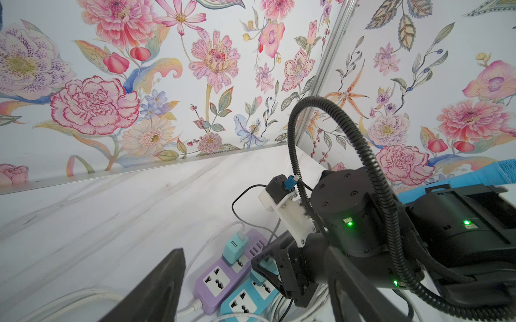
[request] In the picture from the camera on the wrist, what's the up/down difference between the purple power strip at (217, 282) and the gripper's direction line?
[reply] down 22.8 cm
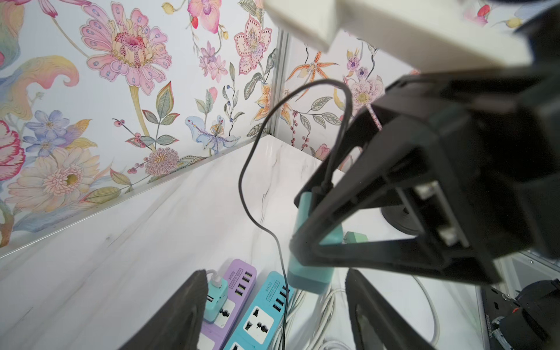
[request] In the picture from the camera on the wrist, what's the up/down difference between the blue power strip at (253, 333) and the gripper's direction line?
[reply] down 22.1 cm
